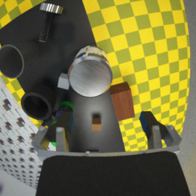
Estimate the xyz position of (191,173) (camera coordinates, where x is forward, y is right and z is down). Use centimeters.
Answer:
(55.8, 62.2, 50.2)

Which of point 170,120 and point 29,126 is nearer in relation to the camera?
point 170,120

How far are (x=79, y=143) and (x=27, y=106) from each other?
24.9 cm

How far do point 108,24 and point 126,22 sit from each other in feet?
0.14

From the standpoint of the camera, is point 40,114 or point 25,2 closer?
point 25,2

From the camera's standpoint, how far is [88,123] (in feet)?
1.32

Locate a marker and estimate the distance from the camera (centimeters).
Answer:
[47,121], 37.4 centimeters

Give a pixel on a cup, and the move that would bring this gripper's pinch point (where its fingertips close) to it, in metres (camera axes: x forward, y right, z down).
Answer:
(14,59), offset (0.115, -0.201, -0.104)

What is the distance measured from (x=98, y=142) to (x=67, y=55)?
33.7cm

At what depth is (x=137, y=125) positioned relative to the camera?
416mm

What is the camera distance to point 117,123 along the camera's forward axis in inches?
15.98

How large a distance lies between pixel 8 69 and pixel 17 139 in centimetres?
228.8

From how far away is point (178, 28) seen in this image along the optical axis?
0.24 metres

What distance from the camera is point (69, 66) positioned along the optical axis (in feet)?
0.96

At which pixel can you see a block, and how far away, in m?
(63,81), 0.287 m

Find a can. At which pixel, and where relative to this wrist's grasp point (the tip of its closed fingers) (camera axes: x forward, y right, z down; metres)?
(90, 73), offset (0.074, -0.020, -0.056)

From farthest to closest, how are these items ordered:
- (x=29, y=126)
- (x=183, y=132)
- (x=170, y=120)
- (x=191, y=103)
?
(x=29, y=126), (x=183, y=132), (x=191, y=103), (x=170, y=120)

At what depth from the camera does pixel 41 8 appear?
0.589 ft

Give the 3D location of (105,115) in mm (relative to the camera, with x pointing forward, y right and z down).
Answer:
(384, 25, 54)

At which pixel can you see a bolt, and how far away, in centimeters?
[48, 19], 20.2 centimeters

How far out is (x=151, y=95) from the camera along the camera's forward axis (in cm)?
34.8

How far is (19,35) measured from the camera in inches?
9.41
